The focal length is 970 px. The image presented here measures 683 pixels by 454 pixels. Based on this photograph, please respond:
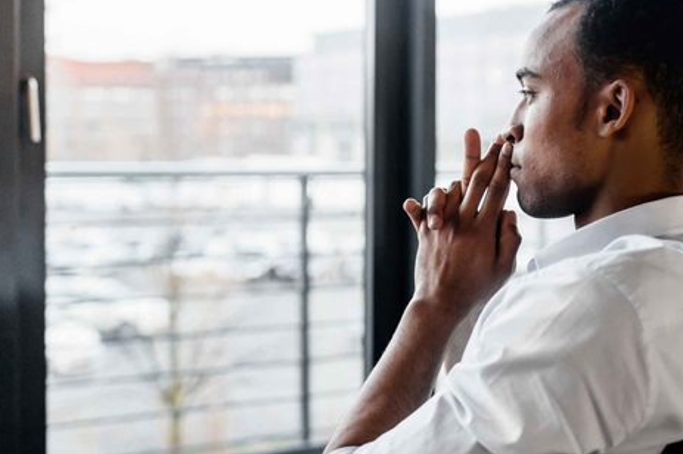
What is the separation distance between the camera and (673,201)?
3.68ft

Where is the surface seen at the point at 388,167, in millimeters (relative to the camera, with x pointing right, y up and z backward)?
(113, 142, -2314)

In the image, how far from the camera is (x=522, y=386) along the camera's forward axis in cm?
91

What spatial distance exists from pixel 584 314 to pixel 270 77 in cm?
251

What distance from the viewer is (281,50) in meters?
3.26

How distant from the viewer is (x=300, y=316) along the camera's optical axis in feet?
11.5

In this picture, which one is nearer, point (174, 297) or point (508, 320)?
point (508, 320)

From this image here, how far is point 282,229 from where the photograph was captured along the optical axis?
11.6 feet

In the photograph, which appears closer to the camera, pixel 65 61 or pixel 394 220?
pixel 394 220

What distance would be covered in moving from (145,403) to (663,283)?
2662mm

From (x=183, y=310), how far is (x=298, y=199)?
56cm

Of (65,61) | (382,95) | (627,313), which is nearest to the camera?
(627,313)

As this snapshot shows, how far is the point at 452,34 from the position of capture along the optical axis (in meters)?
2.48

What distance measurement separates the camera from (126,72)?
3.12m

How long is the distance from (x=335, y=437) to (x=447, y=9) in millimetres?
1495

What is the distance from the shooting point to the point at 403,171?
2331mm

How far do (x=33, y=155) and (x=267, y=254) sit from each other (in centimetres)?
173

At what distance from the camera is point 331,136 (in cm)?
345

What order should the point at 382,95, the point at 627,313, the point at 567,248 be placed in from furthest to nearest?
the point at 382,95 → the point at 567,248 → the point at 627,313

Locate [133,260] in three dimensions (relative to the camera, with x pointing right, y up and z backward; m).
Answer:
(-0.70, -0.11, -3.30)

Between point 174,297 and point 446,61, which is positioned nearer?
point 446,61

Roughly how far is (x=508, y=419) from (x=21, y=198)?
1.24 m

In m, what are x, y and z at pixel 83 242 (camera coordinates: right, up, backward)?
(-0.85, -0.05, -3.22)
